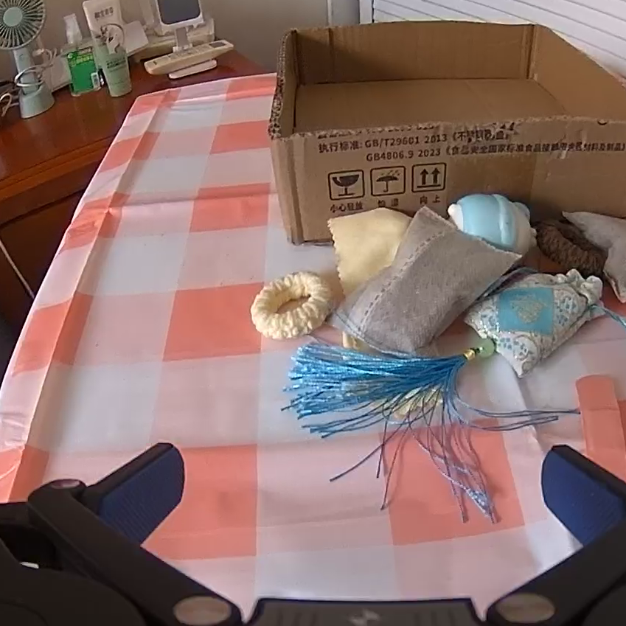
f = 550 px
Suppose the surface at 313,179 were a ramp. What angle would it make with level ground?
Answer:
89 degrees
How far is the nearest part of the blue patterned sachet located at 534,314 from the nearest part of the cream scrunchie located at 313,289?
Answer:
0.072 m
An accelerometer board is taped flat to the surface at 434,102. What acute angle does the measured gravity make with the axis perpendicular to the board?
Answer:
2 degrees
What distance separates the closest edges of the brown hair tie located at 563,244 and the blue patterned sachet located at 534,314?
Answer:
0.013 m
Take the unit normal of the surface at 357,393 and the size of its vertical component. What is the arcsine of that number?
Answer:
79 degrees
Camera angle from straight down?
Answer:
45 degrees
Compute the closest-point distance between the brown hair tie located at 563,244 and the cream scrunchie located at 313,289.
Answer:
0.124 m
